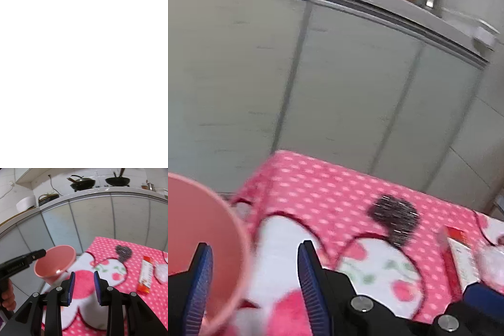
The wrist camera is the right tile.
> Can you tell how far the packet @ (461, 263) is from the camera (centimeters)?
33.4 cm
> Find the distance between pixel (399, 299) and the camera. Use centimeters.
28.7 cm
> Which is further into the scene, pixel (289, 188) or pixel (362, 62)?
pixel (362, 62)
> camera to pixel (282, 110) distance pls
Use centimeters.
80.2 cm
> What distance separates pixel (254, 242) from the camera (centimeters)?
30.4 cm
